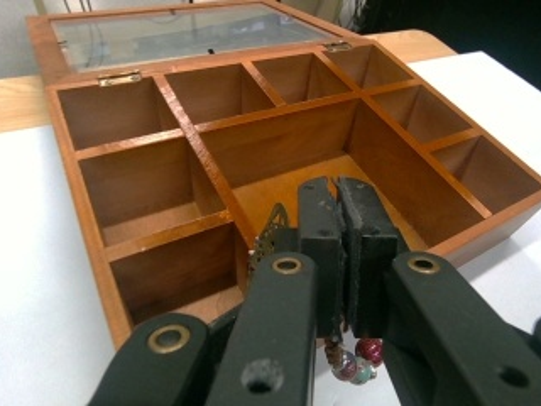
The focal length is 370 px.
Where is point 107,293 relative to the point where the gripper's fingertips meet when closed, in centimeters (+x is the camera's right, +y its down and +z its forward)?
(-8.0, 2.9, 3.4)

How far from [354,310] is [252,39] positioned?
29.1 centimetres

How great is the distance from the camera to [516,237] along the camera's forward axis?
25.9 cm

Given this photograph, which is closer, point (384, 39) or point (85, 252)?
point (85, 252)

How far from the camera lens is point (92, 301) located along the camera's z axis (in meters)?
0.195

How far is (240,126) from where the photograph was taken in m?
0.223

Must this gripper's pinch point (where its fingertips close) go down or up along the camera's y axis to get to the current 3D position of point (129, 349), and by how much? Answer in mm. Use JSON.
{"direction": "down", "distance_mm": 16}

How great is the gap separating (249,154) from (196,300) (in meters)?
0.099

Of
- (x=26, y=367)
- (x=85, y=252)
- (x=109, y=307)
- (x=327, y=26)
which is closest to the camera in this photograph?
(x=109, y=307)

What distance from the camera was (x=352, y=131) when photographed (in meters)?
0.275

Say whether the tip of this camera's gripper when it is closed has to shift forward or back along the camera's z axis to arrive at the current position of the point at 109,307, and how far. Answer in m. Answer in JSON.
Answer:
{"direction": "forward", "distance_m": 0.031}

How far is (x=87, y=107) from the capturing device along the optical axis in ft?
0.777

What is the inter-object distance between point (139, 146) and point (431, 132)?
8.55 inches

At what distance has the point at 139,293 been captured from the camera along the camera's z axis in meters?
0.181

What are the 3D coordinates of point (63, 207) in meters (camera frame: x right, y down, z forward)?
(-0.127, 0.003, 0.232)

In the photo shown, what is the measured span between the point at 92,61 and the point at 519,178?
30.9cm

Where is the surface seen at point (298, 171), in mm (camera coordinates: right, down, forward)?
(21, -23, 271)

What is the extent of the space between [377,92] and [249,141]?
0.347 feet

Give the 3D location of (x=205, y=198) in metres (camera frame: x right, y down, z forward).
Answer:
(-0.037, -0.002, 0.214)

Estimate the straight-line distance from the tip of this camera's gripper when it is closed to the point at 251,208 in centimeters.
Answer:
13.5

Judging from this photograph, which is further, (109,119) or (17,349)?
(109,119)

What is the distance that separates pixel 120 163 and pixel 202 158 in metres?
0.044

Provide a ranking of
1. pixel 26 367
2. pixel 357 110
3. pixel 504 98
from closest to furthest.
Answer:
pixel 26 367 → pixel 357 110 → pixel 504 98

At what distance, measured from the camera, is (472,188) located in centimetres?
26.7

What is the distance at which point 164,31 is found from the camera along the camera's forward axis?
1.112 ft

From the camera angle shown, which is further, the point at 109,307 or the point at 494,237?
the point at 494,237

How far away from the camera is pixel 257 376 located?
4.9 cm
